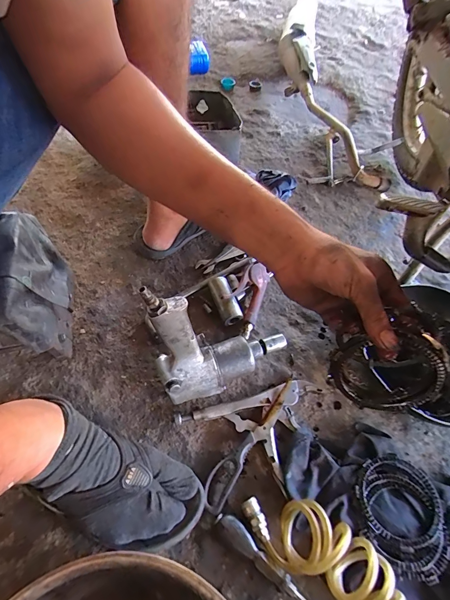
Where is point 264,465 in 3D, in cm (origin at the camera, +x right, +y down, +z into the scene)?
(5.7, 23.6, 47.6)

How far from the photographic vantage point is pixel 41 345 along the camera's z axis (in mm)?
477

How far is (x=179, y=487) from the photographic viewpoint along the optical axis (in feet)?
1.358

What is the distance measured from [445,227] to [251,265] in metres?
0.336

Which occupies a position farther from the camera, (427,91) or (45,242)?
(427,91)

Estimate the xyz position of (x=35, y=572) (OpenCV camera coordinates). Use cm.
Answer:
(-22.7, 32.7, 40.1)

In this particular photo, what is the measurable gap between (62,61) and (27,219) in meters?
0.268

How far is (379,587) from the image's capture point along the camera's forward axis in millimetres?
371

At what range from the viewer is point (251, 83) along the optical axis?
1078mm

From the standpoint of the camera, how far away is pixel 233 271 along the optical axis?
2.157 feet

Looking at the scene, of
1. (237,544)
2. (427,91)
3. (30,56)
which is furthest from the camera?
(427,91)

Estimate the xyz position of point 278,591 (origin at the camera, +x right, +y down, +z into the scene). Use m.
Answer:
(0.063, 0.347, 0.398)

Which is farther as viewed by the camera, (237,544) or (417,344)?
(237,544)

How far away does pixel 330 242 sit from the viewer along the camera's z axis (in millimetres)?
314

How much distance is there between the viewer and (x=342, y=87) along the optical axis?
1.066 metres

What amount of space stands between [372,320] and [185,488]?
0.304 meters

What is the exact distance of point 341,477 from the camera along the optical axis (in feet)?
1.480

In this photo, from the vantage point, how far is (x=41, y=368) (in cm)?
53.5

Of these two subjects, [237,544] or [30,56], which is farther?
[237,544]

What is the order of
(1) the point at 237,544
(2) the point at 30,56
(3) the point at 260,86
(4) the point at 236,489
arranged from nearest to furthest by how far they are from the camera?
1. (2) the point at 30,56
2. (1) the point at 237,544
3. (4) the point at 236,489
4. (3) the point at 260,86

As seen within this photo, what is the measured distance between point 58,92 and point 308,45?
36.85 inches

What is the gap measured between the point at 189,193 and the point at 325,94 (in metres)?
0.960

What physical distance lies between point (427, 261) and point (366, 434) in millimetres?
268
